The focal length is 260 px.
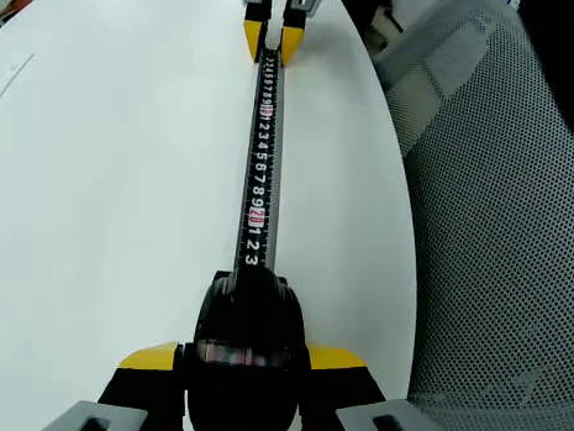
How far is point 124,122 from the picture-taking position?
210mm

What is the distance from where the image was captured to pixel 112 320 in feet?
0.49

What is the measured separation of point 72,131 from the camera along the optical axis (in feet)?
0.66

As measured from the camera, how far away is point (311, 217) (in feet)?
0.64

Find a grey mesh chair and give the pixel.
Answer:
(503, 215)

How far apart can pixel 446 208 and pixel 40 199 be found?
15.53 inches

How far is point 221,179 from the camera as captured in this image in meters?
0.20

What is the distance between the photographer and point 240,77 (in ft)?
0.79

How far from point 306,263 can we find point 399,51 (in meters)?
0.31

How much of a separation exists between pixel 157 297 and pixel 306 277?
0.11 metres

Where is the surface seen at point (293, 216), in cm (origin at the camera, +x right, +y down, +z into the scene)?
(0.5, 0.1, 19.3)

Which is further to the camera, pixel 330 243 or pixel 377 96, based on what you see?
pixel 377 96

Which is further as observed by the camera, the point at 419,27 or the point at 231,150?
the point at 419,27

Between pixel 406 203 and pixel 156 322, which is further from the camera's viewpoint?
pixel 406 203

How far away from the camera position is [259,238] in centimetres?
18.2

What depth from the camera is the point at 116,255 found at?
0.546 ft

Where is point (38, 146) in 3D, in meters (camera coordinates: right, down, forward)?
(-0.283, -0.083, 0.192)

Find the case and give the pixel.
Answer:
(245, 336)

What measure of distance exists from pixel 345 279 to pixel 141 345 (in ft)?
0.50
